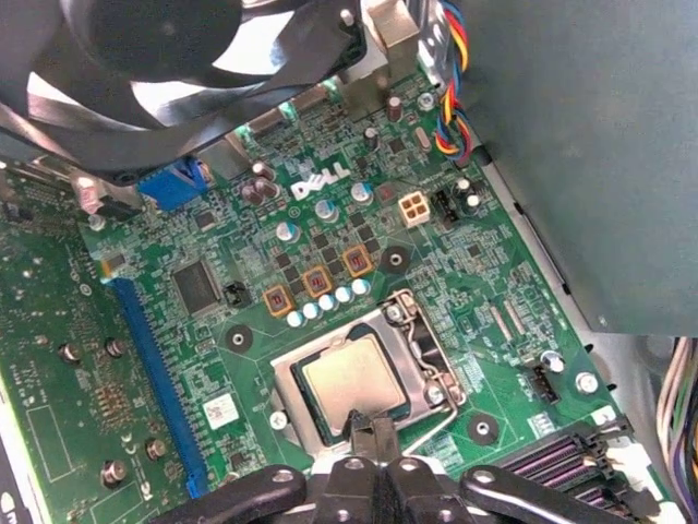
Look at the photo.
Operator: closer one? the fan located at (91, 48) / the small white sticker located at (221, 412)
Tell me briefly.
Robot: The fan sits closer.
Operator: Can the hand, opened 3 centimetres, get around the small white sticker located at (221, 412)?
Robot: yes
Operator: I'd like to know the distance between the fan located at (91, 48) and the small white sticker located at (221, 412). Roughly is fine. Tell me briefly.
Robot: roughly 14 centimetres
